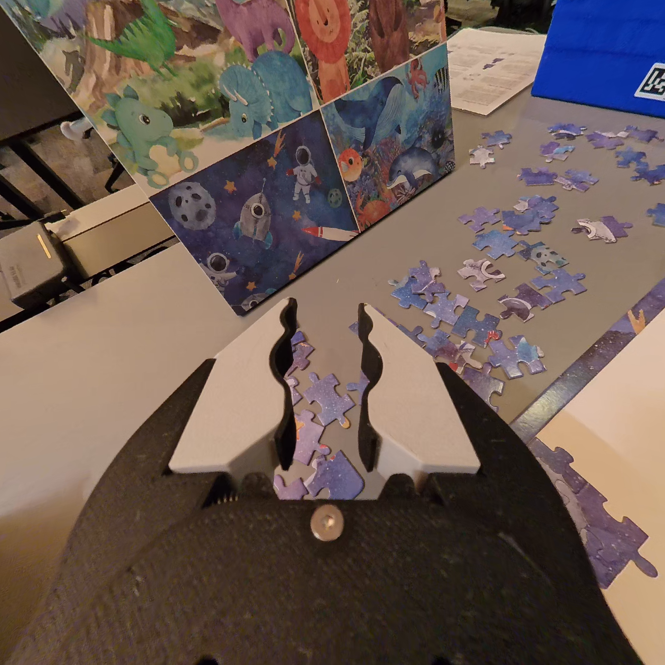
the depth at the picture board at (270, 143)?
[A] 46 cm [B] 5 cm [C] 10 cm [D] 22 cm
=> D
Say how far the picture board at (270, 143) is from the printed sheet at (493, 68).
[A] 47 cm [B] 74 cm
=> A
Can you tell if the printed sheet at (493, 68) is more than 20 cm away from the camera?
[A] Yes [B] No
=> A
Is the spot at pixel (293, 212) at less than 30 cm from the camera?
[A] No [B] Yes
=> B
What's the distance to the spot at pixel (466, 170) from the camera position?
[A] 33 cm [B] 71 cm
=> A
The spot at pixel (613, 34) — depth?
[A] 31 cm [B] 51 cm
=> A
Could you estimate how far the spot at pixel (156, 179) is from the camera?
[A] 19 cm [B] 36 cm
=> A
